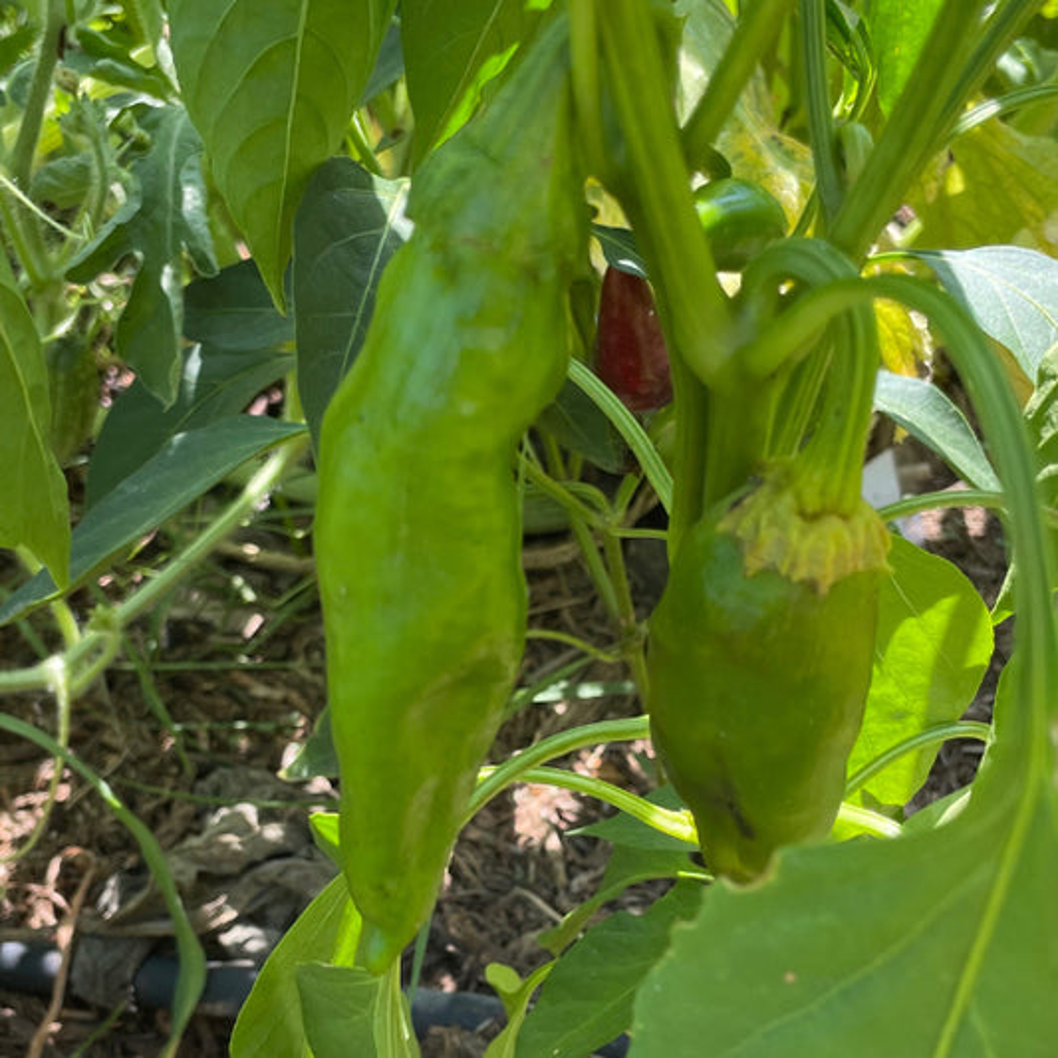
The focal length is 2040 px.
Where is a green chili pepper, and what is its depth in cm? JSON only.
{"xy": [443, 491], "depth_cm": 28.8}
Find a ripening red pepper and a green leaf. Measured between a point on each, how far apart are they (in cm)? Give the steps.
Ripening red pepper: pixel (632, 344), depth ~ 48.4 cm
Green leaf: pixel (888, 931), depth ~ 27.0 cm
Gap across the image ~ 10.0 cm
Depth gap = 48.4 - 27.0 = 21.4 cm
Distance = sqrt(gap across the image**2 + depth gap**2) = sqrt(10.0**2 + 21.4**2) = 23.6 cm
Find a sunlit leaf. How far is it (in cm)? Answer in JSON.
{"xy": [340, 270], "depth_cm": 39.5}
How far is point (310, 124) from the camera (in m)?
0.346
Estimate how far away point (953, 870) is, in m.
0.274
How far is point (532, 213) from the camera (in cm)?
28.1
